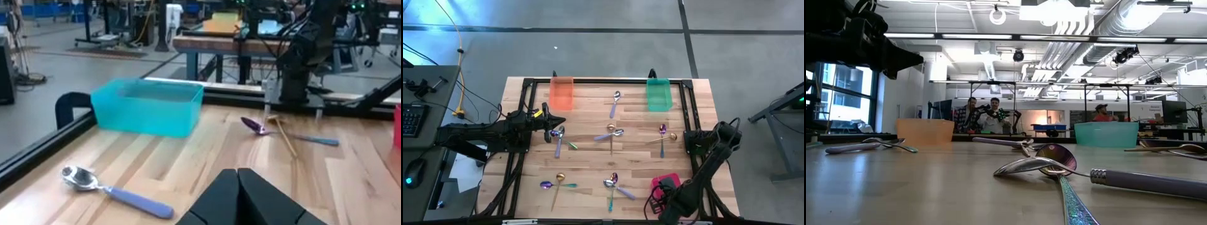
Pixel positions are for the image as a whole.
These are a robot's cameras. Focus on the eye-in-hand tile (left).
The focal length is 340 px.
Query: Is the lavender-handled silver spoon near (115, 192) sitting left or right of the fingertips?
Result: Should be left.
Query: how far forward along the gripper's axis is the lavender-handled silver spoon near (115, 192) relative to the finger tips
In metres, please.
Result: Roughly 0.26 m.
